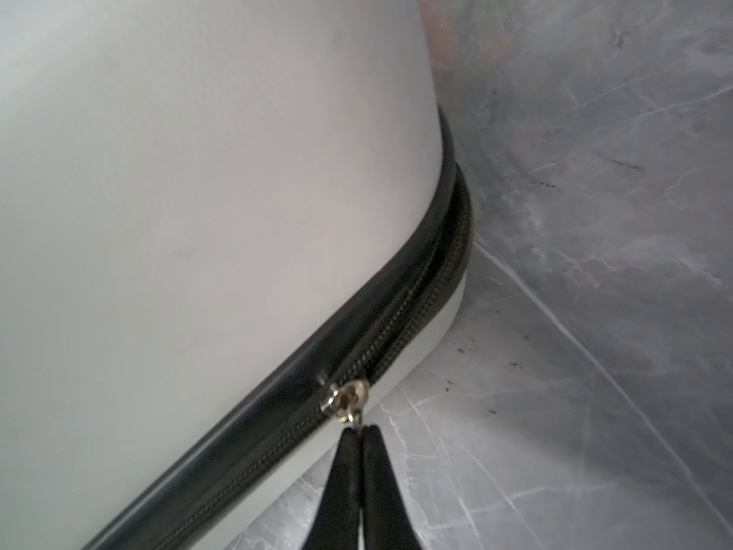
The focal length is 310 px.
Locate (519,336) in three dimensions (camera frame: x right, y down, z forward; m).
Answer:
(0.087, 0.032, 0.179)

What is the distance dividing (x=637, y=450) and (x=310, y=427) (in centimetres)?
15.5

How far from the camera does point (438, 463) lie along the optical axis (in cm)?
17.4

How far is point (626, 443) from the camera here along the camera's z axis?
0.15 metres

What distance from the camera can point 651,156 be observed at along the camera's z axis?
7.26 inches

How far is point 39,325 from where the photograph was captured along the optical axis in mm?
47

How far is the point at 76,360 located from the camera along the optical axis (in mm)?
52

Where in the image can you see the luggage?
[136,214]

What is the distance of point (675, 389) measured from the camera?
0.488ft

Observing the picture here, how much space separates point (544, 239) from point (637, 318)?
0.193ft

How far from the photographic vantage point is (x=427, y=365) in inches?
7.58

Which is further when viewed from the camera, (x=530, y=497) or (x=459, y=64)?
(x=459, y=64)

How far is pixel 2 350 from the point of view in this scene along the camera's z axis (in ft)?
0.15

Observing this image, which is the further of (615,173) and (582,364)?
(615,173)

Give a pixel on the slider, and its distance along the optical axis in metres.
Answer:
[348, 398], 0.086 metres

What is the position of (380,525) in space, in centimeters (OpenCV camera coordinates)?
(0.3, 4.3, 5.8)

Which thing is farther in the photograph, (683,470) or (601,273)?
(601,273)

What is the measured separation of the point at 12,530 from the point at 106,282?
6.3cm

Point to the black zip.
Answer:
(422, 294)

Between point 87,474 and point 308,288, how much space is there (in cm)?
6.0
